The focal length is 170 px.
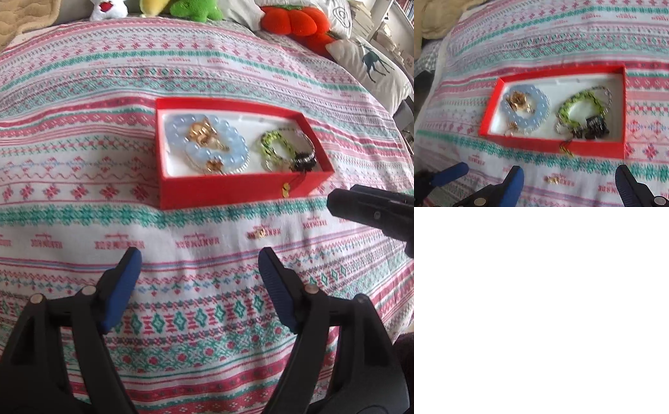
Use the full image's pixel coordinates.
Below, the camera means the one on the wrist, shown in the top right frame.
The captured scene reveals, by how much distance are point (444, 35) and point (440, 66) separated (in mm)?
284

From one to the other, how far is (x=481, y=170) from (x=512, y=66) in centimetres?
19.4

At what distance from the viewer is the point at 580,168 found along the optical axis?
18.5cm

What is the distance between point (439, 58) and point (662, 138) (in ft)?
2.82

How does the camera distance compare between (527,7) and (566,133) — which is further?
(527,7)

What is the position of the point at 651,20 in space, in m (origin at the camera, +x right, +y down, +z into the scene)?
(0.202, -0.172, 0.246)

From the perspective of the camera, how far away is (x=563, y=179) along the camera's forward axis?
7.47 inches

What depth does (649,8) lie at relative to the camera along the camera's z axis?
254 mm

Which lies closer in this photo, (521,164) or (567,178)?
(567,178)

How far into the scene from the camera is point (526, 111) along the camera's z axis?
222 mm

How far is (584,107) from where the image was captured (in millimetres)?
188

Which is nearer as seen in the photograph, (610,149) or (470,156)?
(610,149)

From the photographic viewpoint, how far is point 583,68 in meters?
0.19

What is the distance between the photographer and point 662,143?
0.15 meters

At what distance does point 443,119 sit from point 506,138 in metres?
0.23

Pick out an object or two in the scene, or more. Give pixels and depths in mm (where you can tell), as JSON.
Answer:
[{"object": "green bead bracelet", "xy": [569, 107]}, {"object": "red box", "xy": [553, 144], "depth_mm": 173}, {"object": "pale blue bead bracelet", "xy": [539, 107]}]

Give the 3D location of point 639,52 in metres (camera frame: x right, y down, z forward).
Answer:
(0.145, -0.084, 0.216)

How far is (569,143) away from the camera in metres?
0.16
